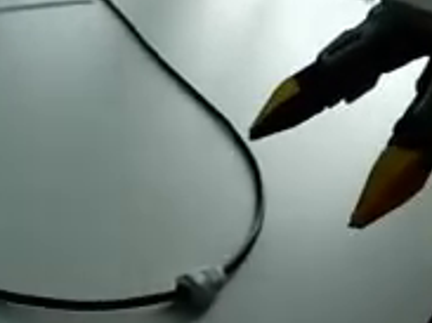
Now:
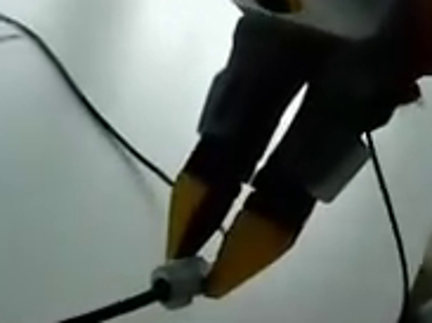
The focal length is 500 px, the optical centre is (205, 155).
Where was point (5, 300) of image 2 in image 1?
[73, 243]
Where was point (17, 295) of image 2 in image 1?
[84, 239]
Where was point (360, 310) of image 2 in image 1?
[409, 280]
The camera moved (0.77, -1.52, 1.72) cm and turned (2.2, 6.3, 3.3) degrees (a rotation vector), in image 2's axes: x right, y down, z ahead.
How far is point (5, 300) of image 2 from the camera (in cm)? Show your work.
Match in image 1: (73, 243)
Lens distortion: too large to triangulate
Depth ~ 28.6 cm
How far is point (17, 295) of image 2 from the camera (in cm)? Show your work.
Match in image 1: (84, 239)
Lens distortion: too large to triangulate
Depth ~ 29.3 cm
